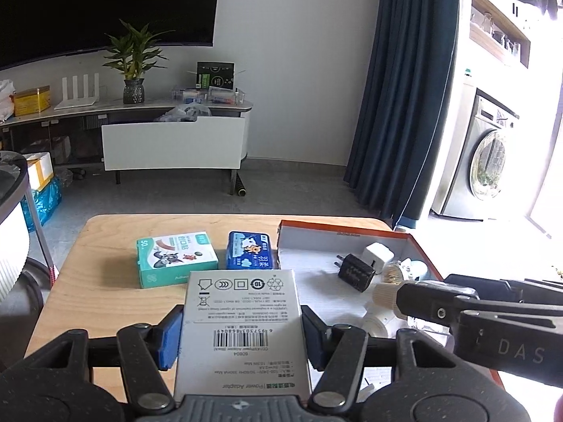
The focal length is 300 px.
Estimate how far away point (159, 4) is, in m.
1.04
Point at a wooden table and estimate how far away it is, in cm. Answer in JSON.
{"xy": [97, 291], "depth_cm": 33.7}
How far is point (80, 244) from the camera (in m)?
0.41
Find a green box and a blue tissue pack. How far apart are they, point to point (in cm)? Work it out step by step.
Green box: pixel (175, 257), depth ≈ 35.9 cm
Blue tissue pack: pixel (252, 251), depth ≈ 38.3 cm
Gap across the image ≈ 9.6 cm
Depth gap = 38.3 − 35.9 = 2.4 cm
Distance = √(gap across the image² + depth gap²) = √(9.6² + 2.4²) = 9.9 cm
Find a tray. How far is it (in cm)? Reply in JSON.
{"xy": [348, 232], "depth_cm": 43.1}
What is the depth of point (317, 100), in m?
1.51
